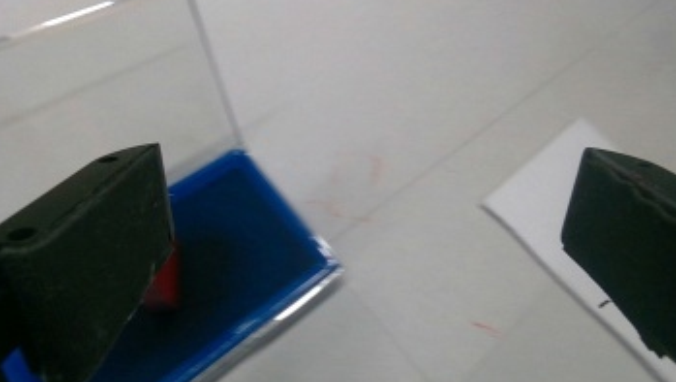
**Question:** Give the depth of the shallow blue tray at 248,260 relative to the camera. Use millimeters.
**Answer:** roughly 193 mm

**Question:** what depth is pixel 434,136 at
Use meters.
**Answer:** roughly 0.263 m

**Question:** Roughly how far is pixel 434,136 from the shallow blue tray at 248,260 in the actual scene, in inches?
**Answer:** roughly 5.5 in

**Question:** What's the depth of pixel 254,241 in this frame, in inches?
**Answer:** roughly 7.8 in

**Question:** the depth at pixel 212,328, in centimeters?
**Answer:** roughly 17.6 cm

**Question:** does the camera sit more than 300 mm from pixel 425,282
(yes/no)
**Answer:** no

